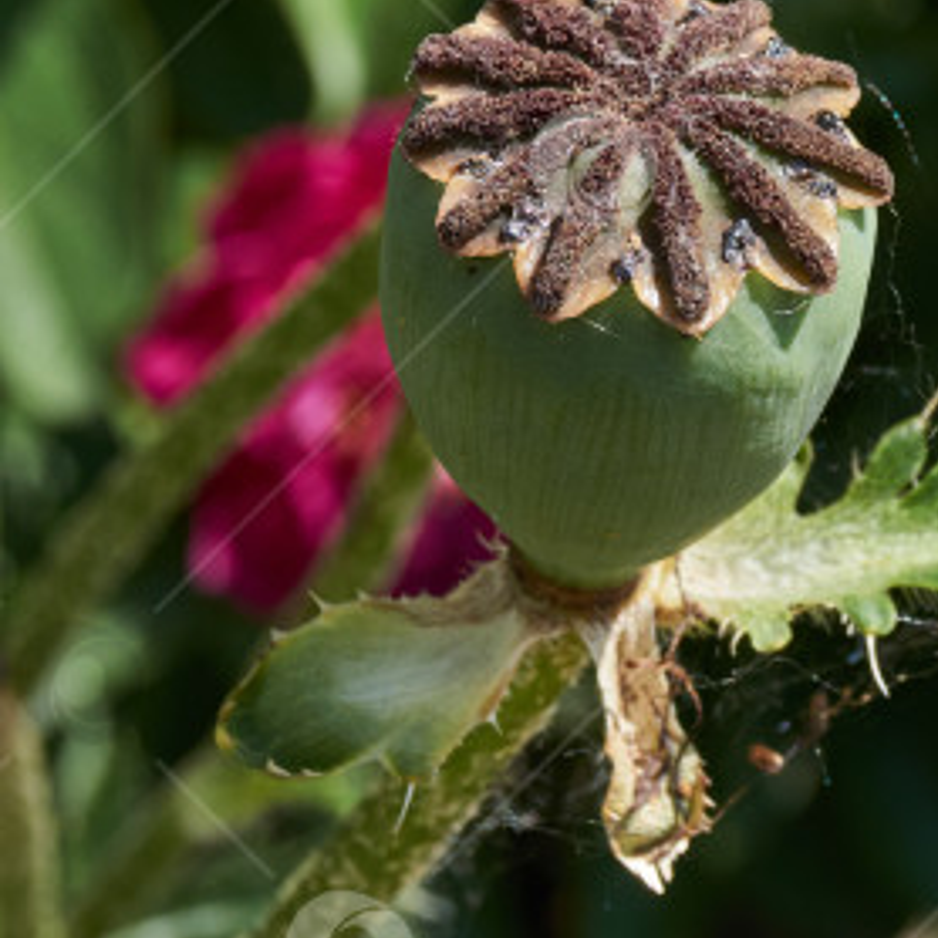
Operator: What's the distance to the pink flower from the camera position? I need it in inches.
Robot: 14.0
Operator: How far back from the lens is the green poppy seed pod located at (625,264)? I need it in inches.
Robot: 8.5
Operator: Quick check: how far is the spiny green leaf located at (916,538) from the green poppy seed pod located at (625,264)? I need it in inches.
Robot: 1.3
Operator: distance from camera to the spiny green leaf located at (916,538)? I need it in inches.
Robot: 9.4
